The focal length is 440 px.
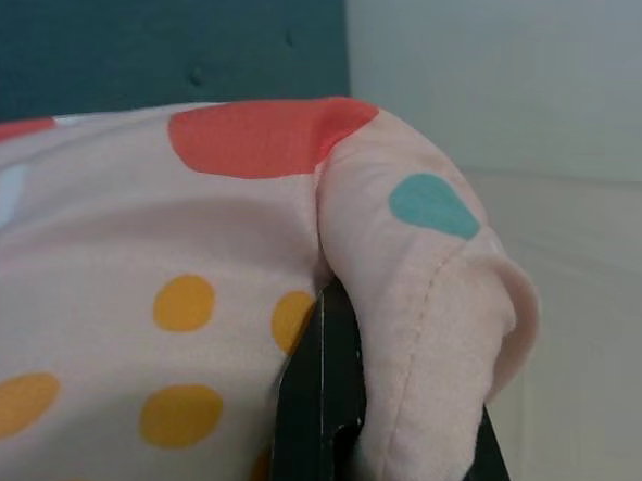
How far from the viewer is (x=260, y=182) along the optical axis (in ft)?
0.35

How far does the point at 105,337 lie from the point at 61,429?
0.02 meters

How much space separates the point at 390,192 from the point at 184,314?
0.163 feet

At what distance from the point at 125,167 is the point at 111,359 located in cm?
5.2

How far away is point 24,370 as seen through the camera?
80 mm

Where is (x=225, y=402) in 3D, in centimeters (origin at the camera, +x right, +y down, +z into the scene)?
(-1.7, 2.9, 8.0)

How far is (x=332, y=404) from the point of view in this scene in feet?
0.21

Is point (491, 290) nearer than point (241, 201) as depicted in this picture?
Yes

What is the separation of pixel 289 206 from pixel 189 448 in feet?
0.17

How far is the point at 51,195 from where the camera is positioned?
109mm

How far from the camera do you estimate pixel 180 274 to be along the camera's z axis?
0.10 metres

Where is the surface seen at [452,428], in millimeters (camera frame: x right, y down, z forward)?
(17, 25, 59)

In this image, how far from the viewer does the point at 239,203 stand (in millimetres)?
102

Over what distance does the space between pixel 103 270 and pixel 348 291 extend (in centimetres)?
5.3

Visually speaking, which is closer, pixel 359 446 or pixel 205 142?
pixel 359 446

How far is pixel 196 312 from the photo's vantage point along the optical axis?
0.09 meters

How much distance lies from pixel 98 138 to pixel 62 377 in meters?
0.07

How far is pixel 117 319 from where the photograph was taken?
0.286 ft

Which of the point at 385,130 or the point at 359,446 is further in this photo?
the point at 385,130

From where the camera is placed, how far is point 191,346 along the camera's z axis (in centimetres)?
8.5

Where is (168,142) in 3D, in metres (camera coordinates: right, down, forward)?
(-0.040, -0.026, 0.117)
